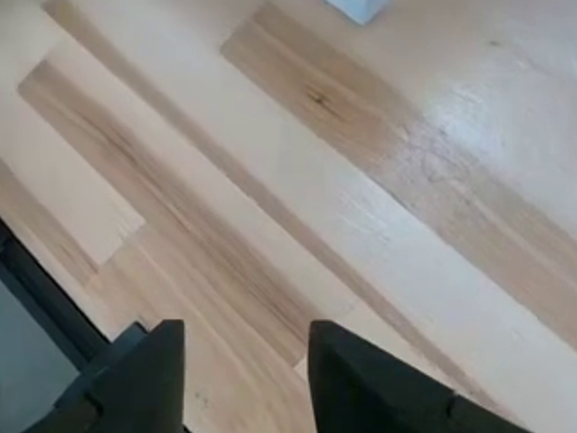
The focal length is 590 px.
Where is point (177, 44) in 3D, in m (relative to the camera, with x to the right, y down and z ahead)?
(-0.059, -0.091, 0.309)

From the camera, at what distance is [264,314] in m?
0.274

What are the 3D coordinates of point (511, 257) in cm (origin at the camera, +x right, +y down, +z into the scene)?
(9.4, 1.8, 27.2)

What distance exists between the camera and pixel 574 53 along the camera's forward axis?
28.9cm

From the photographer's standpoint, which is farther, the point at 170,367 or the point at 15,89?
the point at 15,89

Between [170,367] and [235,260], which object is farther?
[235,260]

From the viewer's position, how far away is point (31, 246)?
0.957 ft

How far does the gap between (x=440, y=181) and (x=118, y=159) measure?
158 millimetres

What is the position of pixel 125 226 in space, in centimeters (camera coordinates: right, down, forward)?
(-8.3, 0.5, 28.9)

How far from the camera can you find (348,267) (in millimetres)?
276

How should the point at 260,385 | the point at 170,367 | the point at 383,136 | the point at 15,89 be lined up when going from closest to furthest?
the point at 170,367
the point at 260,385
the point at 383,136
the point at 15,89

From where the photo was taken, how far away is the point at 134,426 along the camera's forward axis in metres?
0.064

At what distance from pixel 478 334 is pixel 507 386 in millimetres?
24

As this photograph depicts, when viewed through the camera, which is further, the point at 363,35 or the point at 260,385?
the point at 363,35

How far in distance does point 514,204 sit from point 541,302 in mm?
43

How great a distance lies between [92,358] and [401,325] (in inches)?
5.71

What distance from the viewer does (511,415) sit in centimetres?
25.7

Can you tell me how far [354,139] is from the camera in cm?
28.9

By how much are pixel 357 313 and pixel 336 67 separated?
119 mm

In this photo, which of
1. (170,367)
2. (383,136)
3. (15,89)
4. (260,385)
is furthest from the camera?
(15,89)

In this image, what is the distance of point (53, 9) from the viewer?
1.054ft

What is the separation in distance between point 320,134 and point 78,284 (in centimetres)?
14.1

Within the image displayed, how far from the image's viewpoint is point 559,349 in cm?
26.2
